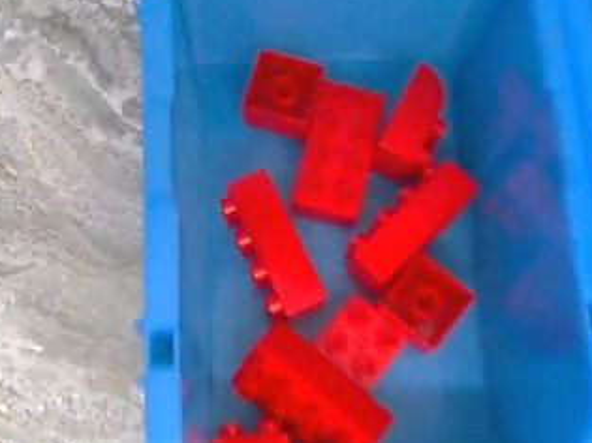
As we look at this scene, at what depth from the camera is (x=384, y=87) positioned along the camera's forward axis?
0.375 metres

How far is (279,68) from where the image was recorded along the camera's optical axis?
352mm

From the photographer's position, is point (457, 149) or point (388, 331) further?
point (457, 149)

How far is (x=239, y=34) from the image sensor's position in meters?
0.353

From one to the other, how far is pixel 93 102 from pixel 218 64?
0.065 meters

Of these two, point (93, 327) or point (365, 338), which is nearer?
point (365, 338)

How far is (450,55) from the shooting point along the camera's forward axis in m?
0.372

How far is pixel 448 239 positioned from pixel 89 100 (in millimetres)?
189

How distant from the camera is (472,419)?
12.98 inches

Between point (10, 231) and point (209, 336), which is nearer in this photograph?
point (209, 336)

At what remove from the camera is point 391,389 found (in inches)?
13.09

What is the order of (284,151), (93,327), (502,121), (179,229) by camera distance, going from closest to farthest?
(179,229) < (502,121) < (93,327) < (284,151)

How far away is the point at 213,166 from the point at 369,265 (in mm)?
95

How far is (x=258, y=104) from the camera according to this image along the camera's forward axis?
350 millimetres

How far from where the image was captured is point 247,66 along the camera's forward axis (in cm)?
37.6

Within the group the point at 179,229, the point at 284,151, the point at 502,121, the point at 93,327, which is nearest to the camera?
the point at 179,229

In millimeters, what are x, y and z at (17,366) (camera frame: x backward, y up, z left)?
(-332, -66, 125)

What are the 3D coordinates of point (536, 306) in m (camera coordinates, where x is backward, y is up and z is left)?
(-0.275, -0.032, -0.091)

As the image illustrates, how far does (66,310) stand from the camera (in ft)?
1.118

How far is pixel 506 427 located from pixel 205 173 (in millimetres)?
181

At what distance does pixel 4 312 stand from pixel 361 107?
0.623ft

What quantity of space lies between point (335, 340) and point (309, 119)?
0.104 m

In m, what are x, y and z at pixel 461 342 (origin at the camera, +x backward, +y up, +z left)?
(-0.340, -0.057, -0.077)
